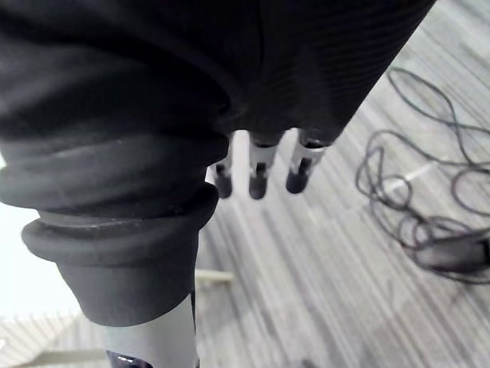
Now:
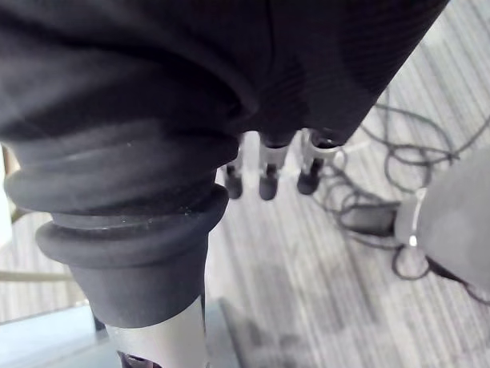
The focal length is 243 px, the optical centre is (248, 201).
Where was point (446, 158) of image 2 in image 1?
out of view
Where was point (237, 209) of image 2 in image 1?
[304, 249]
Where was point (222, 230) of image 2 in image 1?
[288, 276]
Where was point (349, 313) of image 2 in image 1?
[480, 358]
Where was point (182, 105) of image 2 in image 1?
on the gripper
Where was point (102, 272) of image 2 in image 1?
on the gripper
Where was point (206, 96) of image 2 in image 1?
on the gripper
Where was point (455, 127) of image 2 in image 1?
out of view
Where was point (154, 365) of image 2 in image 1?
on the gripper
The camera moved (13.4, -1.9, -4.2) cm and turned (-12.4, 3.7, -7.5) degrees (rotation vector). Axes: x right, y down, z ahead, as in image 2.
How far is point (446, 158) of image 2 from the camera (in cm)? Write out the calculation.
In image 1: out of view, so can't triangulate
Depth ≈ 49.6 cm
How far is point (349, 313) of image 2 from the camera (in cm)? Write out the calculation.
In image 1: (480, 358)
Lens distortion: too large to triangulate
Depth ≈ 57.2 cm
